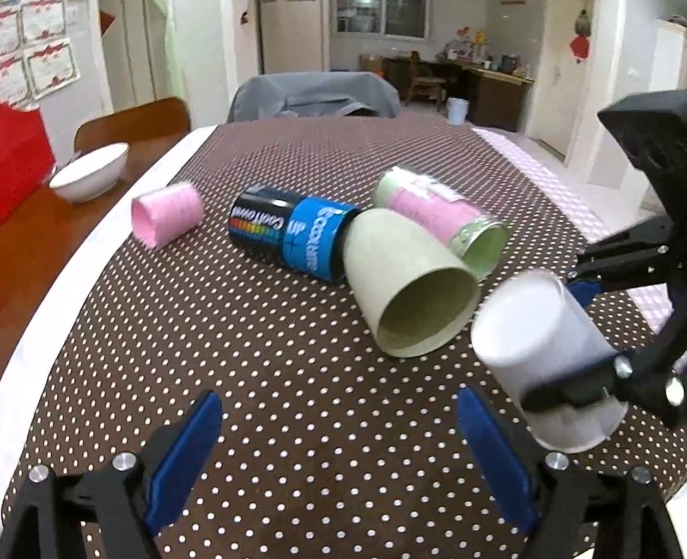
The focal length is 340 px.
Input: Checking: how far is the pink-and-green cup from my camera right now?
Output: 27.5 cm
Input: Where in the image can you see a pink cup?
Output: <166, 213>
Input: In this picture, how far from the camera is the dotted tablecloth located at <254, 373>?
Output: 22.1 cm
Input: How far away from the viewer does the blue-black can sit?
Output: 26.2 cm
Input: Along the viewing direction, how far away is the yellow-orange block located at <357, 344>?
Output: No yellow-orange block in this image
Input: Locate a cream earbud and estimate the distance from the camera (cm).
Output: Cream earbud not visible
